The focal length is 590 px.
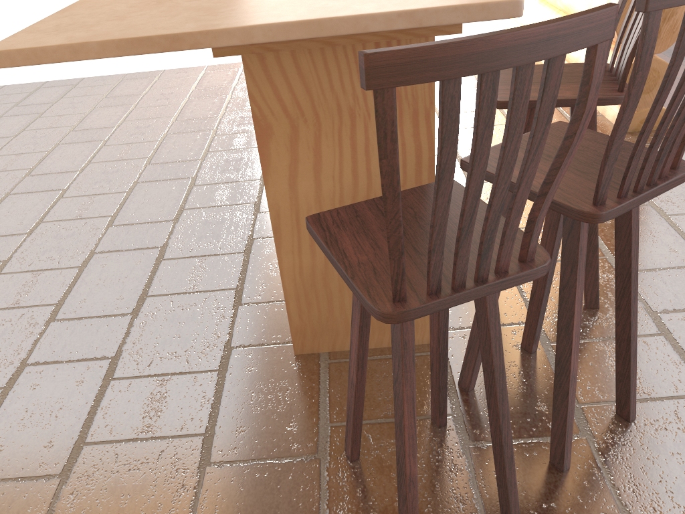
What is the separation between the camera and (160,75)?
19.1ft

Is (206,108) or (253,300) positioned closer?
(253,300)

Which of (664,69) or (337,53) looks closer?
(337,53)

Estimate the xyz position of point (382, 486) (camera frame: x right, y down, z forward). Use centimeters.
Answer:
(12, 67, 174)

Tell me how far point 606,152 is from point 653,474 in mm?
1022

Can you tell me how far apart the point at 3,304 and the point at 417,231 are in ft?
7.38

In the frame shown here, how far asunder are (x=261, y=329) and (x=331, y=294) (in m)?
0.44

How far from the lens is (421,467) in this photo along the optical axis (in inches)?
70.1

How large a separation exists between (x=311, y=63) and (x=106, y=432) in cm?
139

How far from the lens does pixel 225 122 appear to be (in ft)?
14.8

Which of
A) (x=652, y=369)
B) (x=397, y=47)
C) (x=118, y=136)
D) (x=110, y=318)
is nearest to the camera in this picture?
(x=397, y=47)

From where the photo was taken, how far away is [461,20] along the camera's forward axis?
128cm

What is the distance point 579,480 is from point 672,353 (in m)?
0.69

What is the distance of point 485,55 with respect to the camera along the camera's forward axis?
2.59ft

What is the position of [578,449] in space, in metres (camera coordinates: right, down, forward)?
(0.71, 0.58, 1.79)

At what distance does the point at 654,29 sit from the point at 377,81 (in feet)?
1.89

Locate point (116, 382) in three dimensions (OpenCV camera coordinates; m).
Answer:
(-0.84, 0.47, 2.21)

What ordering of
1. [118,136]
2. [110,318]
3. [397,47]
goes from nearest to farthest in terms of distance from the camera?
[397,47], [110,318], [118,136]

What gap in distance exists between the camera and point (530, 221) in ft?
3.58

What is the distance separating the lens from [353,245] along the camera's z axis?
1253 mm

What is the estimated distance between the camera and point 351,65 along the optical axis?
5.47 ft

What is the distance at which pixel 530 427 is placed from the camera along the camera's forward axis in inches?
73.6

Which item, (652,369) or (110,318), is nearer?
(652,369)
